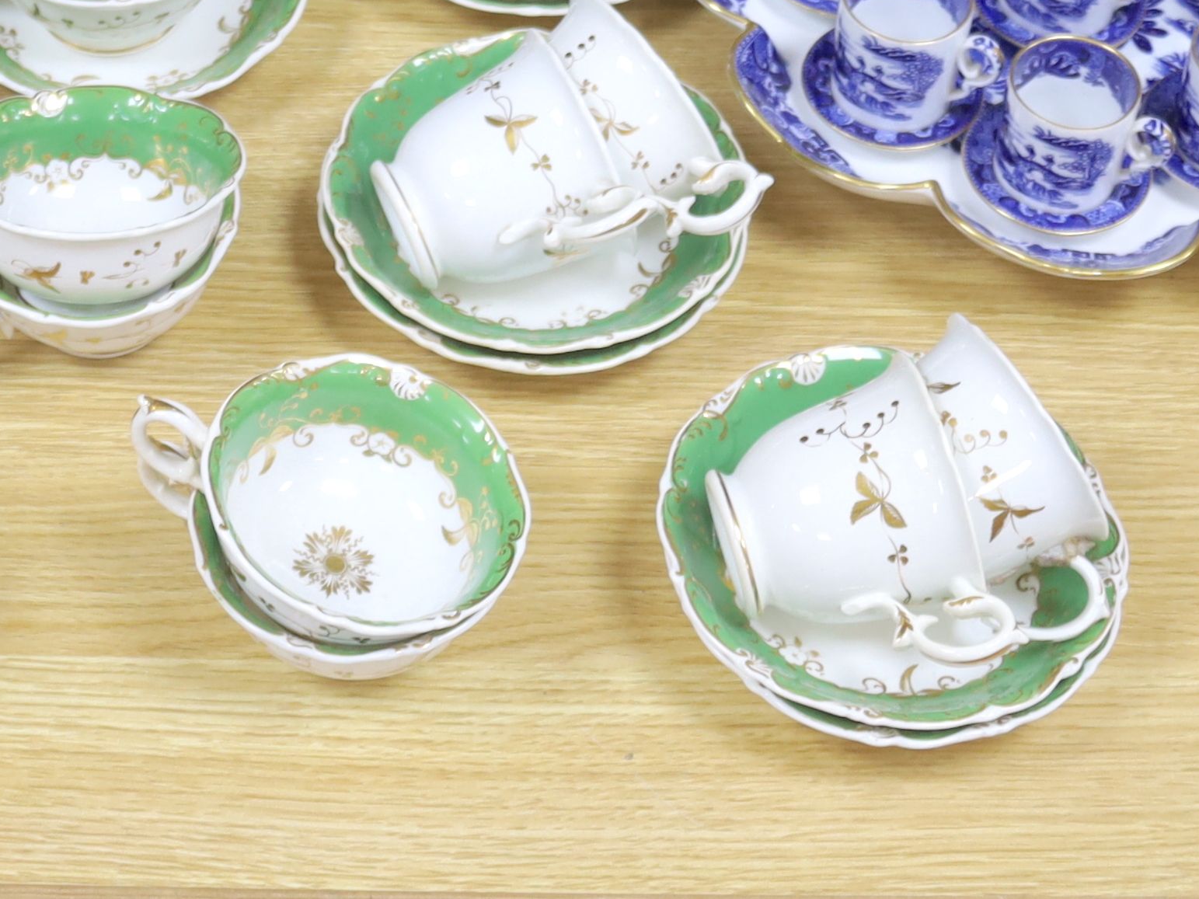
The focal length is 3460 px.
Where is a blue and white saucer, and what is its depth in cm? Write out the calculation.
Location: (1026, 209)
Opposite edges: (960, 155), (1125, 221)
Apparent span = sqrt((1125 - 960)^2 + (221 - 155)^2) = 178 px
Actual span ≈ 5.6 cm
Distance from the camera = focal length * actual span / apparent span = 3460 * 5.6 / 178 = 108.9 cm
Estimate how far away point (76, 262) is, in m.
1.028
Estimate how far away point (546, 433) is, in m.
1.064
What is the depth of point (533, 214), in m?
1.052
